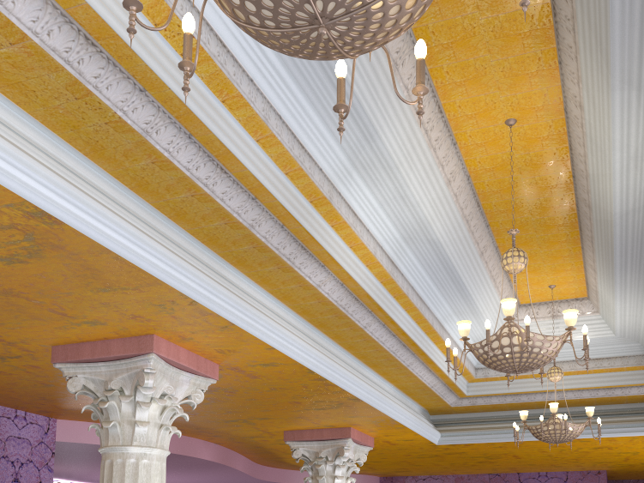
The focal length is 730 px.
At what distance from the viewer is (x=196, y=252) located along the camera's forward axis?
578 cm

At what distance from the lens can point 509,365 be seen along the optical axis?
545 centimetres

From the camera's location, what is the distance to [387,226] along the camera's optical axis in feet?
22.4

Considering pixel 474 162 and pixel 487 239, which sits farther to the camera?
pixel 487 239

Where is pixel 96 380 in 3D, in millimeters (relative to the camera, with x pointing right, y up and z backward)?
(-1944, -1167, -6270)

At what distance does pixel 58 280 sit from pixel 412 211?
10.2 feet

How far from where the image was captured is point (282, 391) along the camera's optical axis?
796cm

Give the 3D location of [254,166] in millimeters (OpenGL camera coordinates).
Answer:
(-434, 457, -5035)

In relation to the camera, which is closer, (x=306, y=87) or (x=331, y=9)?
(x=331, y=9)

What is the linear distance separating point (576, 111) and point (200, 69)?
9.88ft

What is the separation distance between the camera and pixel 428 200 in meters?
6.72

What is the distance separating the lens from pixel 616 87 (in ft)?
16.8

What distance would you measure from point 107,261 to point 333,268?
7.53 feet

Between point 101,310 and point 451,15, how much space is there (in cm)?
311

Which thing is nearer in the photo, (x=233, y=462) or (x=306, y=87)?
(x=306, y=87)

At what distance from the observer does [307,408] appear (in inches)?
349

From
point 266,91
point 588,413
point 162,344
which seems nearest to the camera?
point 266,91

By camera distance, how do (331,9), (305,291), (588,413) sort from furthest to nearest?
(588,413) → (305,291) → (331,9)

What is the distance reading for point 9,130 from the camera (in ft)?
13.2

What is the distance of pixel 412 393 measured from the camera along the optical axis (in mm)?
10513

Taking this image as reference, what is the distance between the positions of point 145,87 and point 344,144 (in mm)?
1855

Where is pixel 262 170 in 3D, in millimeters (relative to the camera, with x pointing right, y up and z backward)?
(-388, 441, -5147)

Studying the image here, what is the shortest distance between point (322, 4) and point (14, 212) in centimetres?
255
